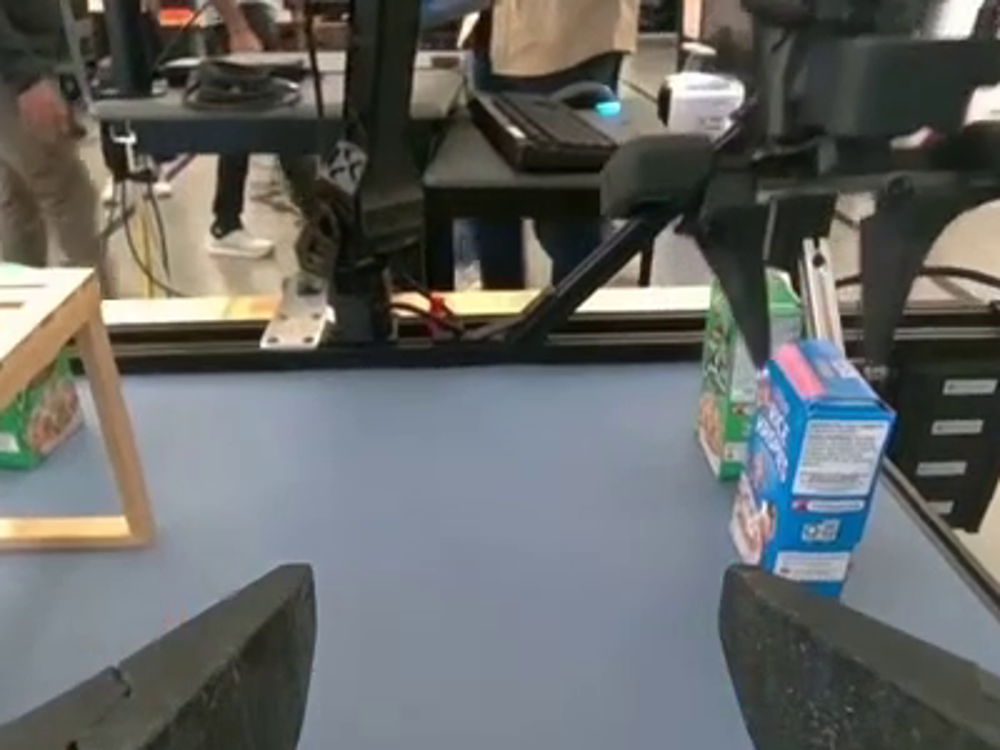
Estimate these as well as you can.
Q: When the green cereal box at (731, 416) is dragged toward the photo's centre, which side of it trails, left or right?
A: right
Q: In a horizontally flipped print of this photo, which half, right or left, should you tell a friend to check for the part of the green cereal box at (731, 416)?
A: left
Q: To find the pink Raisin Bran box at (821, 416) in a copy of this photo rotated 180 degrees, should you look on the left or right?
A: left
